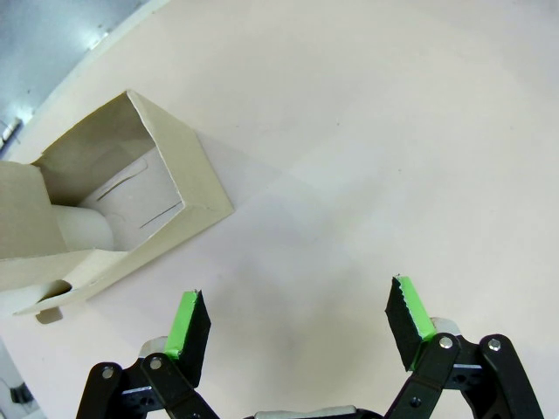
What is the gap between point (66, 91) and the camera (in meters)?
0.28

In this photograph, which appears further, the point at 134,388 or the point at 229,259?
the point at 229,259

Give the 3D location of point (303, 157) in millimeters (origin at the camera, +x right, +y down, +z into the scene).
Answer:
(19, -44, 242)

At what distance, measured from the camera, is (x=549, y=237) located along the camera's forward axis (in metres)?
0.21

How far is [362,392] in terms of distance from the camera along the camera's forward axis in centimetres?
22.5

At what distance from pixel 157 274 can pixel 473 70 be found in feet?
1.09

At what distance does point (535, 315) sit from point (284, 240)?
0.24 meters

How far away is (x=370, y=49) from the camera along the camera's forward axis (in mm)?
239

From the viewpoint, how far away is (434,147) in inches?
8.99

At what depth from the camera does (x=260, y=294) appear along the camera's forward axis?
240 millimetres

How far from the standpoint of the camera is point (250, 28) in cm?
25.4

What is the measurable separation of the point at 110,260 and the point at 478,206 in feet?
0.87

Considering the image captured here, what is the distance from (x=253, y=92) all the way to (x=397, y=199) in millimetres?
145

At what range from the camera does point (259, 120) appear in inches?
9.75

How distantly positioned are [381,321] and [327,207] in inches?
3.87

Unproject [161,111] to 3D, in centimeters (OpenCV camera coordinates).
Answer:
(-7.9, -6.9, 19.4)

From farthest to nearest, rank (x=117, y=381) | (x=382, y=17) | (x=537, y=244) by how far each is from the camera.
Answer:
(x=382, y=17)
(x=537, y=244)
(x=117, y=381)

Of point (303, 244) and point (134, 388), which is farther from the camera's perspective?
point (303, 244)

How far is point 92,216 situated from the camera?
24.3 centimetres

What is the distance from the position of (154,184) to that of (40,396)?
32.4cm

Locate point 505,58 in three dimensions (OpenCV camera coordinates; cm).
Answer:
(21.6, -14.8, 22.1)

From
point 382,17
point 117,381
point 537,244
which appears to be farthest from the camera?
point 382,17
